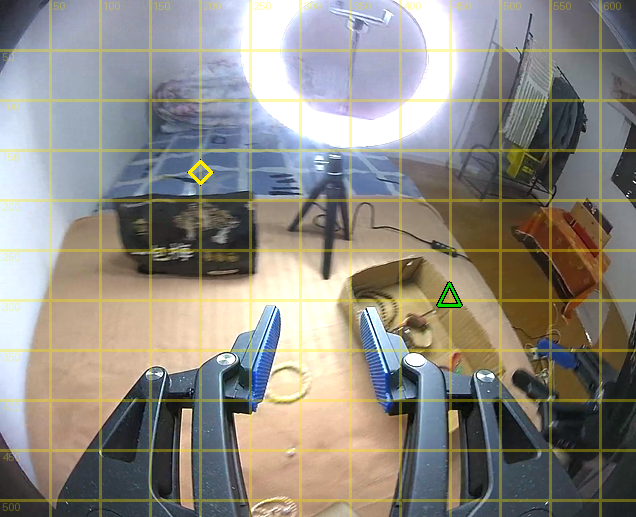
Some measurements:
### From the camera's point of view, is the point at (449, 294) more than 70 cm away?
No

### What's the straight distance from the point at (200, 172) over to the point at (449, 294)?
Around 68.9 cm

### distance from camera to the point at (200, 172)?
Around 62.3 cm

